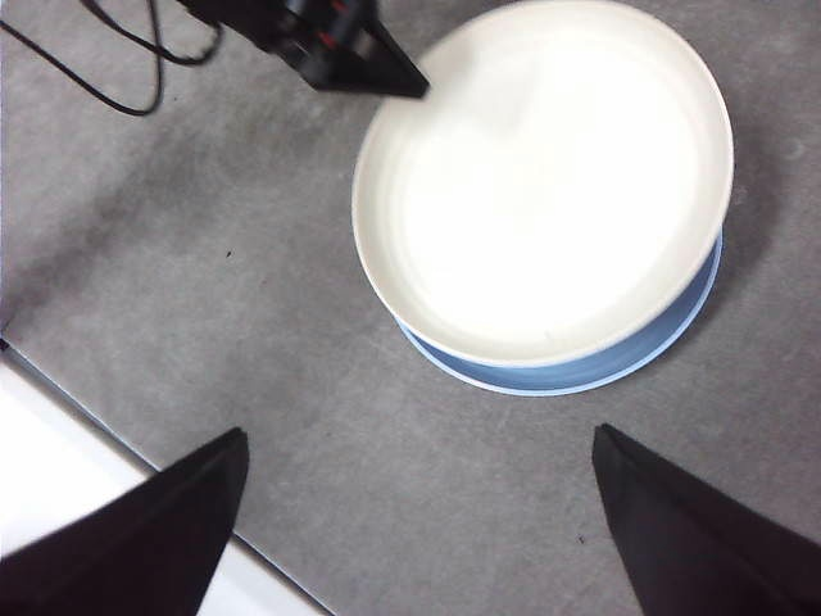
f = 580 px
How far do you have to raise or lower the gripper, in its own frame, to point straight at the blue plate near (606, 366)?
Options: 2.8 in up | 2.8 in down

2.8 in down

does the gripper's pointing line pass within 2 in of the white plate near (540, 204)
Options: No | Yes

No

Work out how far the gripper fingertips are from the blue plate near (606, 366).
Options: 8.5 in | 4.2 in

8.5 in

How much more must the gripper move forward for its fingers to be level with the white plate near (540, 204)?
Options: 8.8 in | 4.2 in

8.8 in

